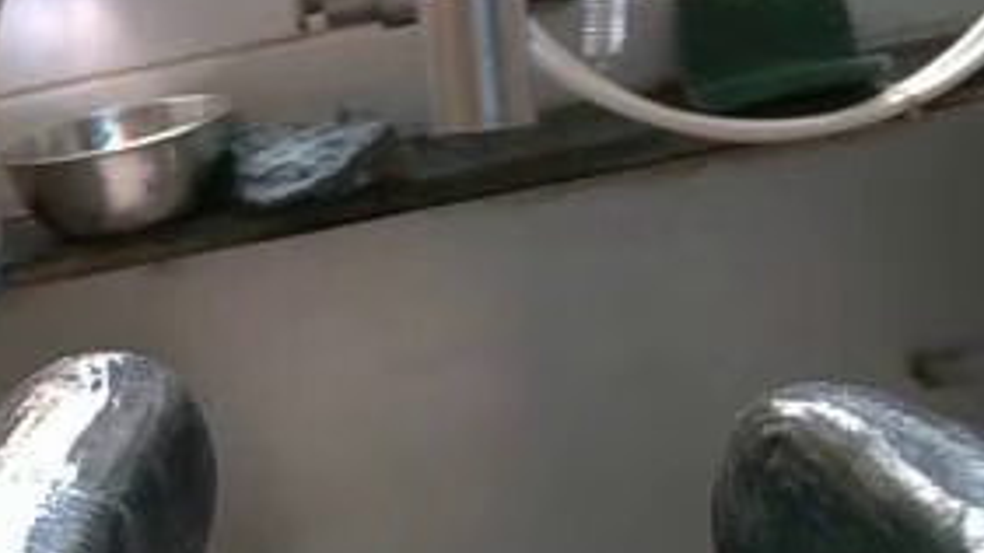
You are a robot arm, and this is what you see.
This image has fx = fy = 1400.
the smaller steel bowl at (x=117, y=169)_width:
8 centimetres.
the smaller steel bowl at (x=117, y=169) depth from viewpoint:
48 centimetres.
